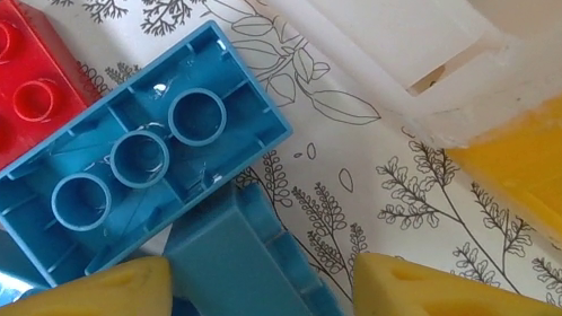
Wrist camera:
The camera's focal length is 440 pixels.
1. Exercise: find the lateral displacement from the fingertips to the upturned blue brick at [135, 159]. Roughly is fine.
3 cm left
